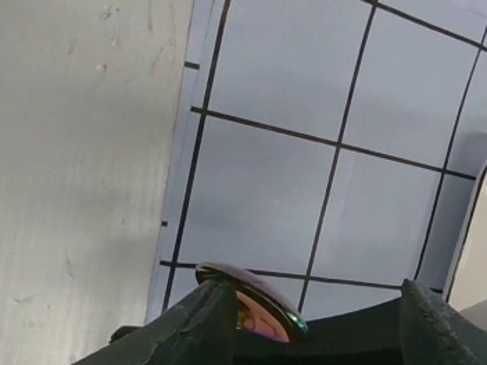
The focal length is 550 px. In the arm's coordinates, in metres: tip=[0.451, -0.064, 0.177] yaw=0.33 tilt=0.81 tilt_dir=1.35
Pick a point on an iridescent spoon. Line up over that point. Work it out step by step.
Iridescent spoon: pixel (267, 315)
Where the gripper would land: (174, 204)
Gap right in the picture ≈ -0.002 m
Gap up in the picture ≈ -0.017 m
Picture right, in the arm's axes = (cos(yaw), sin(yaw)) = (cos(0.33), sin(0.33)) = (0.946, 0.324)
Picture up, in the arm's axes = (-sin(yaw), cos(yaw)) = (-0.324, 0.946)
Move = gap right · picture right + gap up · picture up = -0.002 · (0.946, 0.324) + (-0.017) · (-0.324, 0.946) = (0.004, -0.017) m
New position = tip + move = (0.451, -0.064) + (0.004, -0.017) = (0.455, -0.081) m
Length of the move = √(0.004² + (-0.017)²) = 0.017 m
Already lined up (within 0.02 m)? 0.017 < 0.02, so yes
